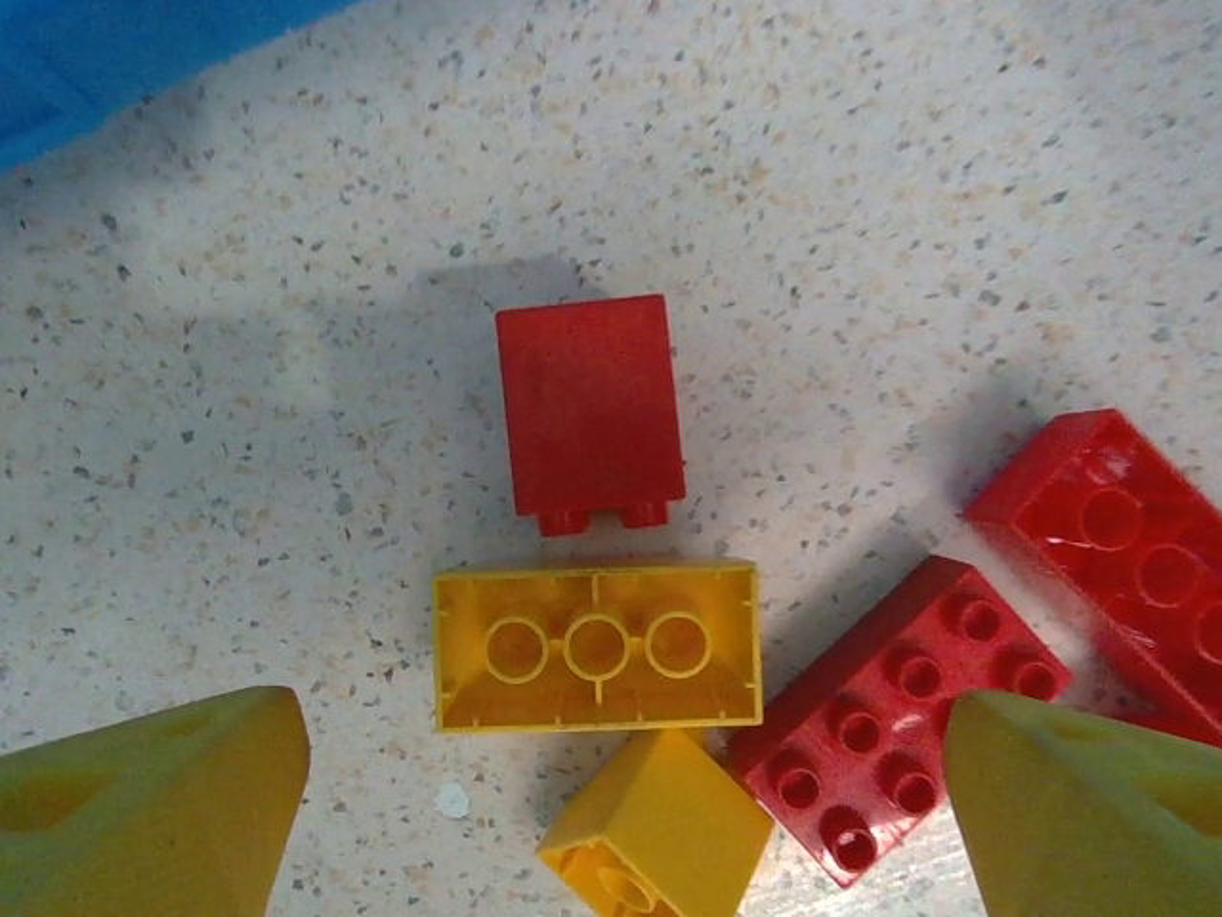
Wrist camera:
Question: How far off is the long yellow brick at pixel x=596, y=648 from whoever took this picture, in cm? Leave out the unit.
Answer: 15

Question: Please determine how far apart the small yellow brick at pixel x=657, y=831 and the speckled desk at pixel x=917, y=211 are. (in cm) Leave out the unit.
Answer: 14

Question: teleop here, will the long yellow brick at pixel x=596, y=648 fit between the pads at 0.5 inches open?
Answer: No.

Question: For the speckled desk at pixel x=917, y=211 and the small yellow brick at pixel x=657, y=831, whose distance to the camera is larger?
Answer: speckled desk

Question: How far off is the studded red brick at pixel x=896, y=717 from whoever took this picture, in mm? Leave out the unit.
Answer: 148

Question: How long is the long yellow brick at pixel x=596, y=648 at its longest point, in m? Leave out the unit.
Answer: 0.06

